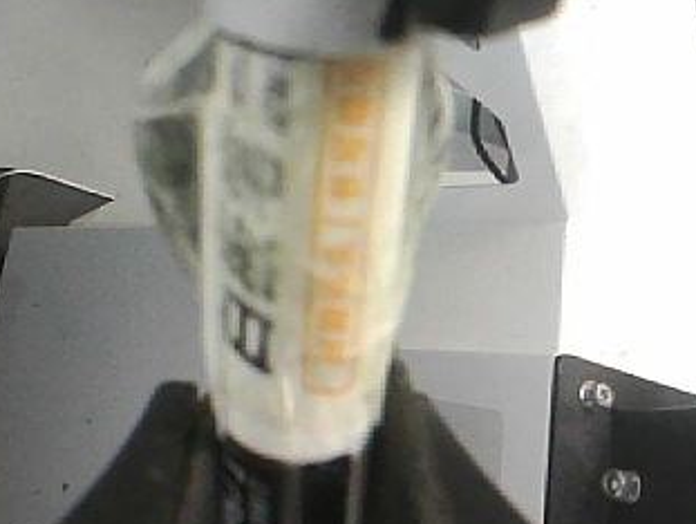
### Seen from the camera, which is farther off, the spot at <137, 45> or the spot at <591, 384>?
the spot at <137, 45>

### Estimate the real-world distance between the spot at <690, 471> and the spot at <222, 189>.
About 240mm apart.

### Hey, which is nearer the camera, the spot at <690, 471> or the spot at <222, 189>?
The spot at <222, 189> sits closer.

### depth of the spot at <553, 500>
Depth: 314mm.

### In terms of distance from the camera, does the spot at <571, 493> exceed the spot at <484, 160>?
No.

